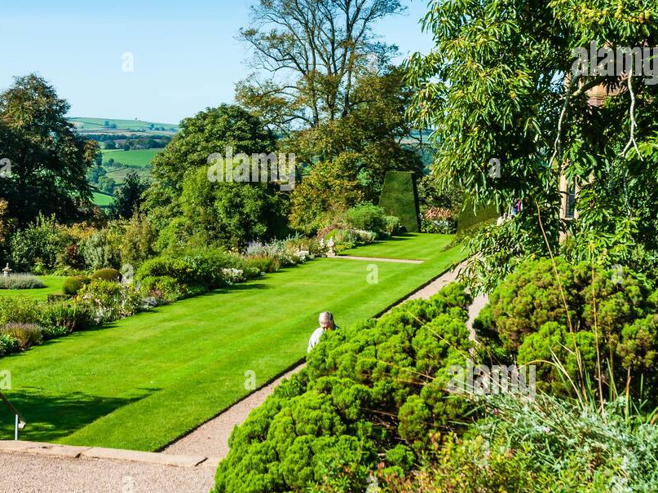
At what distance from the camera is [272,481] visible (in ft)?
16.4

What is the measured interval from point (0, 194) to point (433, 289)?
26.0 meters

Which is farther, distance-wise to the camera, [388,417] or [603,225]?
[603,225]

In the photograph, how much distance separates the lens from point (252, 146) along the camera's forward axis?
1419 inches

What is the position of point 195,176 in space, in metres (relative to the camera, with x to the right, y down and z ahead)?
(-5.15, -2.70, 27.75)

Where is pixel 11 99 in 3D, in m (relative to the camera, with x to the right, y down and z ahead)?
(-17.56, -8.16, 38.68)

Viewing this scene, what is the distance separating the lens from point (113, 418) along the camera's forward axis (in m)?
9.98

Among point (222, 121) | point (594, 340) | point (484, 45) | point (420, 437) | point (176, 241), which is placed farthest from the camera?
point (222, 121)

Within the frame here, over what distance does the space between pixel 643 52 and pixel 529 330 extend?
3.59 meters

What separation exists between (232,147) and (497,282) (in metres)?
26.6

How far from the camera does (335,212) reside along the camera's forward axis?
33590 mm

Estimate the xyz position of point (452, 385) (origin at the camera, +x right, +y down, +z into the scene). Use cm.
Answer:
(101, 114, 624)

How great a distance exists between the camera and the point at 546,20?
969 cm

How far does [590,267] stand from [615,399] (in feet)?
7.29

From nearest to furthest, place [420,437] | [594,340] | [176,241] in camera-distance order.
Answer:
[420,437] < [594,340] < [176,241]

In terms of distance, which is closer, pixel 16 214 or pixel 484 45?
pixel 484 45

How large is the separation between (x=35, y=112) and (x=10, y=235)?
1117 cm

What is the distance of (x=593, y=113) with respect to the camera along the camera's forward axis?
971 cm

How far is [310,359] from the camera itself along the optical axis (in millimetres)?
6800

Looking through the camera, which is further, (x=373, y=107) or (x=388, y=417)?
(x=373, y=107)

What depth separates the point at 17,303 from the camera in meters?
15.8

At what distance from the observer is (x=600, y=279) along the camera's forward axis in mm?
7655

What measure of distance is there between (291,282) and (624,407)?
16.5 meters
